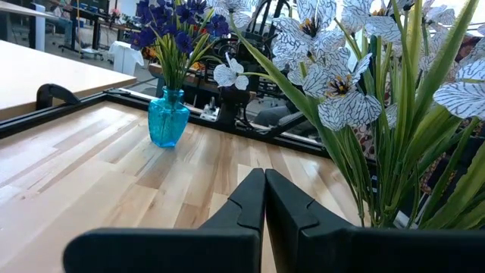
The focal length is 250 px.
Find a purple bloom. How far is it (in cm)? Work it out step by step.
Position in the image: (183, 39)
Edges: (176, 35), (191, 50)
Size in the image = sqrt((191 - 176)^2 + (50 - 35)^2) = 21 px
Physical size ≈ 3.7 cm
Distance from the camera = focal length * physical size / size in the image = 250 * 3.7 / 21 = 44.0 cm
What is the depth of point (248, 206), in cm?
6.9
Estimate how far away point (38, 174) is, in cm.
35.3
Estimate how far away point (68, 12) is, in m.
4.588
